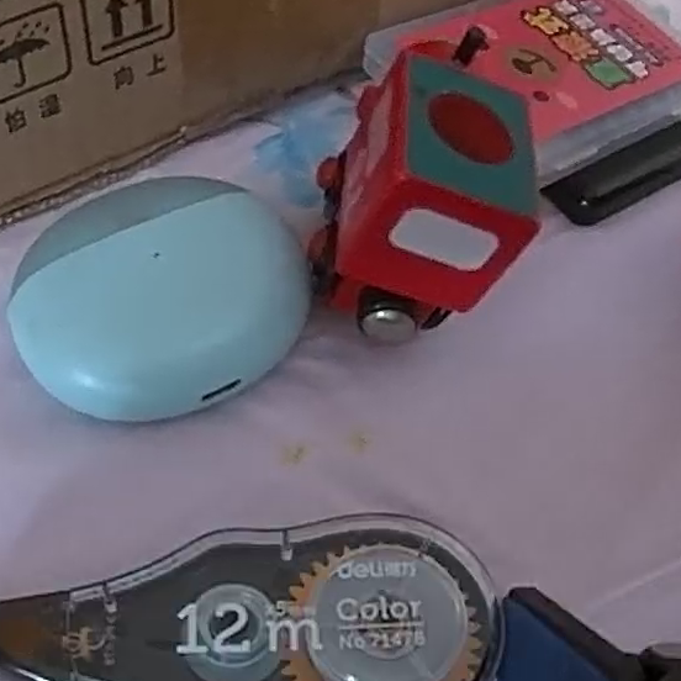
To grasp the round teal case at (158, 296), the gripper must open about 57 mm.
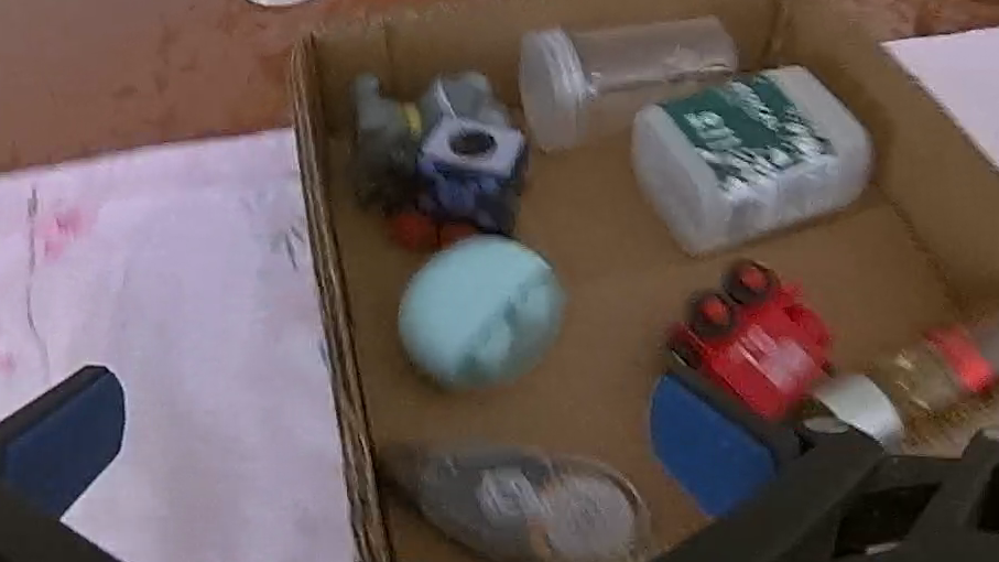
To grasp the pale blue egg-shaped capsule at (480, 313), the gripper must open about 56 mm.
